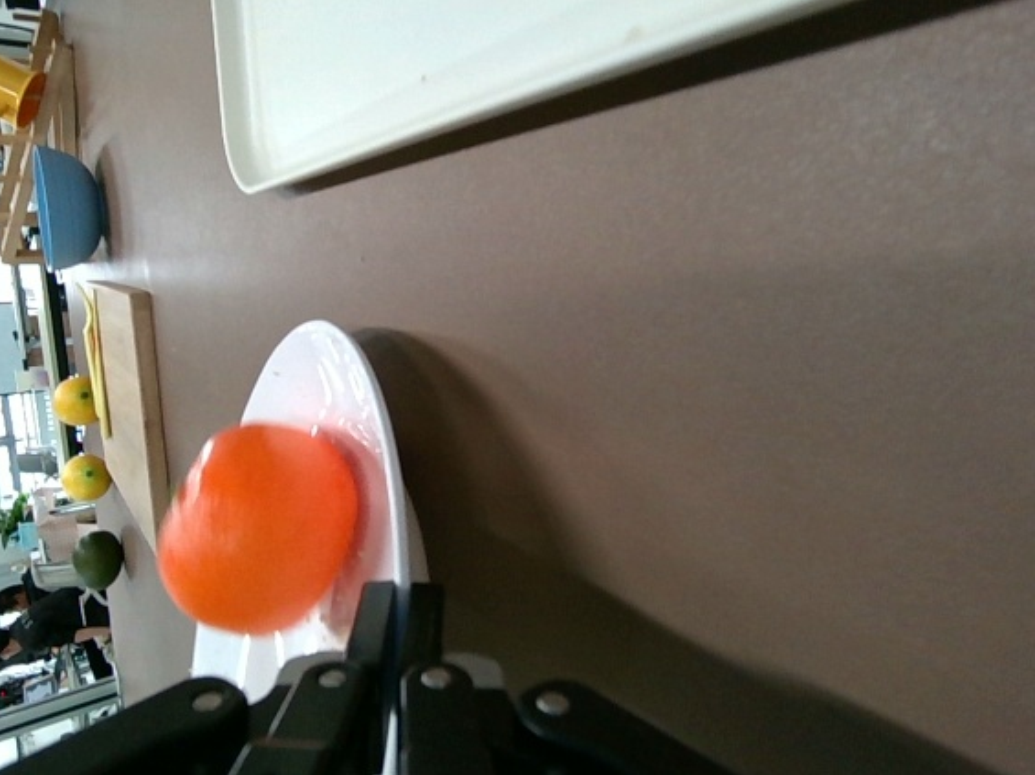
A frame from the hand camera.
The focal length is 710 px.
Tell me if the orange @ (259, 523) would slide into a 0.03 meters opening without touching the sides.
no
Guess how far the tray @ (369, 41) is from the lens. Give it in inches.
9
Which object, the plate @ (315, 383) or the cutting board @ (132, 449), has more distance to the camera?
cutting board
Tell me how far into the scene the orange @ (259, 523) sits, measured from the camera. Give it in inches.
9
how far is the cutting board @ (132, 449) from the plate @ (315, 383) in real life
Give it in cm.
51
